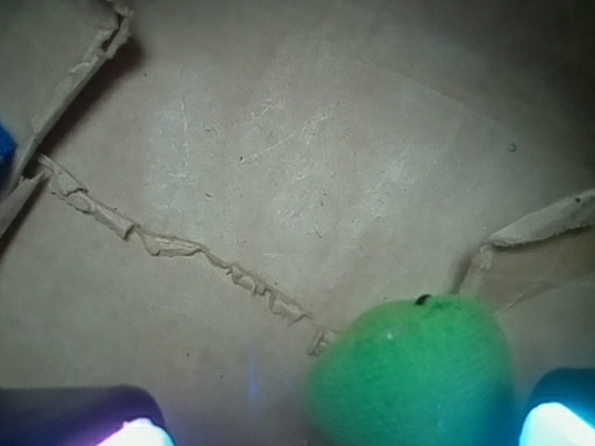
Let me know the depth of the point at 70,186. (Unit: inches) 4.3
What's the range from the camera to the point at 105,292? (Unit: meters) 0.108
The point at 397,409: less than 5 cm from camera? nope
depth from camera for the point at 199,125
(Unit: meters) 0.113
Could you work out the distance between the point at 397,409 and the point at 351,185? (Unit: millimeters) 58
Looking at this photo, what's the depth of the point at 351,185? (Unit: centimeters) 11.0
